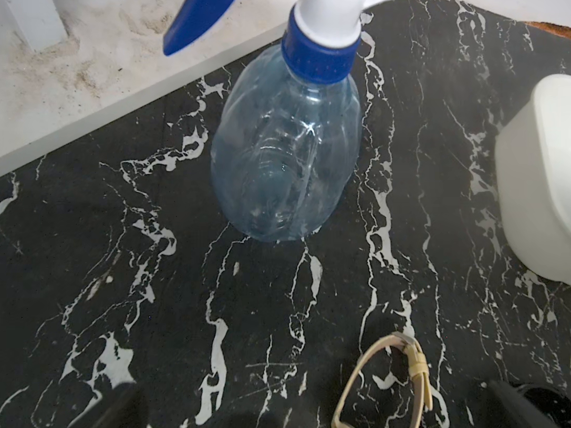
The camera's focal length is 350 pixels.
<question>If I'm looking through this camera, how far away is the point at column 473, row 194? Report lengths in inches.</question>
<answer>11.5 inches.</answer>
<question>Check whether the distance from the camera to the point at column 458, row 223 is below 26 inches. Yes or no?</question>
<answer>Yes.</answer>
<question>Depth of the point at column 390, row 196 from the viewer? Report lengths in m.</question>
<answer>0.277 meters.</answer>
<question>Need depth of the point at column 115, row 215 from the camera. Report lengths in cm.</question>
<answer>23.4 centimeters.</answer>
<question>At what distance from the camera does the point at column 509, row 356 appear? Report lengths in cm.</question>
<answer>24.3 centimeters.</answer>
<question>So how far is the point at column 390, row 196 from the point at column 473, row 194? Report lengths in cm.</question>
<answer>8.1 centimeters.</answer>
